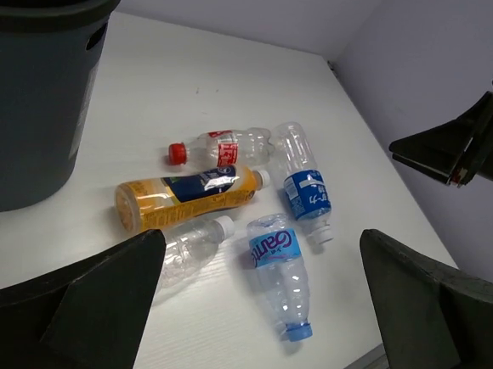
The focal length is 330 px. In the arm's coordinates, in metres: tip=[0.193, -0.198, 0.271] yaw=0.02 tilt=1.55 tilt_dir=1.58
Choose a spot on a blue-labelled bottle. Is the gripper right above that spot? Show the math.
Blue-labelled bottle: pixel (274, 248)
Going straight down, the gripper lands at: (144, 357)
Offset right in the picture ~ 0.120 m
Offset up in the picture ~ 0.129 m
Picture right, in the arm's axes = (cos(yaw), sin(yaw)) = (cos(0.02), sin(0.02)) = (1.000, 0.020)
Picture up, in the arm's axes = (-sin(yaw), cos(yaw)) = (-0.020, 1.000)
Move = offset right * picture right + offset up * picture up = 0.120 * (1.000, 0.020) + 0.129 * (-0.020, 1.000) = (0.117, 0.131) m
Goal = tip + move = (0.193, -0.198) + (0.117, 0.131) = (0.310, -0.067) m
Length of the move = sqrt(0.117**2 + 0.131**2) = 0.176 m
Lined up (within 0.02 m)? 0.176 >= 0.02, so no
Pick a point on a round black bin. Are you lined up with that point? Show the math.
Round black bin: pixel (52, 30)
Going straight down, the gripper lands at: (144, 357)
Offset right in the picture ~ -0.130 m
Offset up in the picture ~ 0.128 m
Picture right, in the arm's axes = (cos(yaw), sin(yaw)) = (cos(0.02), sin(0.02)) = (1.000, 0.020)
Picture up, in the arm's axes = (-sin(yaw), cos(yaw)) = (-0.020, 1.000)
Move = offset right * picture right + offset up * picture up = -0.130 * (1.000, 0.020) + 0.128 * (-0.020, 1.000) = (-0.133, 0.125) m
Goal = tip + move = (0.193, -0.198) + (-0.133, 0.125) = (0.060, -0.073) m
Length of the move = sqrt((-0.133)**2 + 0.125**2) = 0.183 m
Lined up (within 0.02 m)? 0.183 >= 0.02, so no
